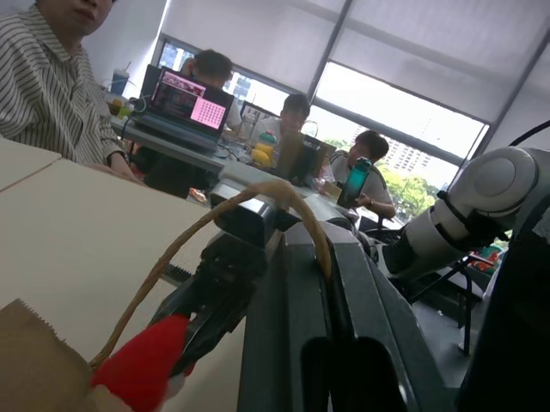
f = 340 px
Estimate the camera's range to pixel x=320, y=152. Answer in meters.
1.255

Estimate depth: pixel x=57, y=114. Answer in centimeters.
84.8

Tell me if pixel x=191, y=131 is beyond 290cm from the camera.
no

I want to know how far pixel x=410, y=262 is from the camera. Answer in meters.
0.369

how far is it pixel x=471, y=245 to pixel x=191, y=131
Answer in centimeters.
100.4

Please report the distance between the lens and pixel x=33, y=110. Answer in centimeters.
80.8

